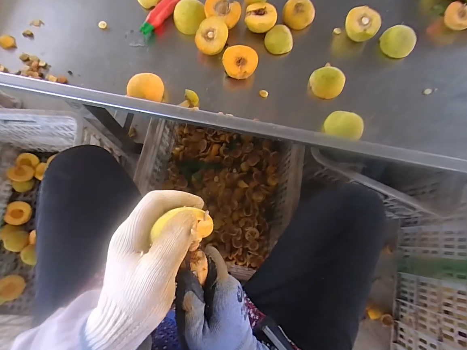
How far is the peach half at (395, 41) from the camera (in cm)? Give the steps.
Edge pixels: (379, 40), (416, 40)
Real size: about 7.1 cm
Apparent size = 416 - 379 = 37 px
Focal length: about 250 px
Distance = focal length * real size / apparent size = 250 * 7.1 / 37 = 48.0 cm
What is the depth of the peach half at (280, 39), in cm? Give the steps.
Edge pixels: (278, 24), (278, 55)
Real size: about 5.8 cm
Apparent size = 55 - 24 = 31 px
Distance = focal length * real size / apparent size = 250 * 5.8 / 31 = 46.8 cm
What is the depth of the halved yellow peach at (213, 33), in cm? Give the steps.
Edge pixels: (211, 16), (211, 55)
Real size: about 7.2 cm
Apparent size = 55 - 16 = 39 px
Distance = focal length * real size / apparent size = 250 * 7.2 / 39 = 46.2 cm
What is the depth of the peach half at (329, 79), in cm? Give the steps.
Edge pixels: (308, 81), (345, 81)
Real size: about 6.8 cm
Apparent size = 345 - 308 = 37 px
Distance = focal length * real size / apparent size = 250 * 6.8 / 37 = 45.9 cm
